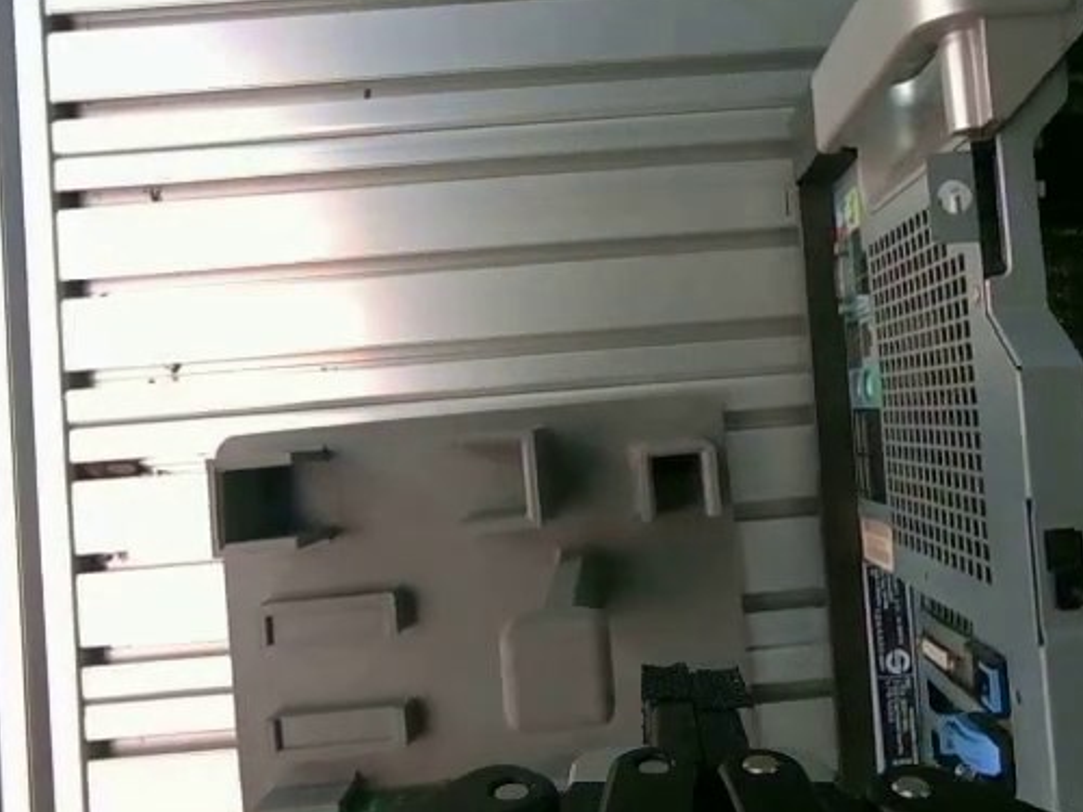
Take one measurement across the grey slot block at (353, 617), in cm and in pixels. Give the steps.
Real span: about 5.9 cm
Opposite edges: (264, 626), (409, 613)
Span in the image = sqrt((409 - 264)^2 + (626 - 613)^2) = 146 px
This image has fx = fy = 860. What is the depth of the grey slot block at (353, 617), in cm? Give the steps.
Depth = focal length * real span / span in the image = 860 * 5.9 / 146 = 34.8 cm
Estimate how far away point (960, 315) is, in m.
0.242
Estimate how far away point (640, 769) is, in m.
0.114
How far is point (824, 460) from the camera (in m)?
0.359
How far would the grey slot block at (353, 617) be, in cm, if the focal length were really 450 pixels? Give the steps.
Depth = focal length * real span / span in the image = 450 * 5.9 / 146 = 18.2 cm
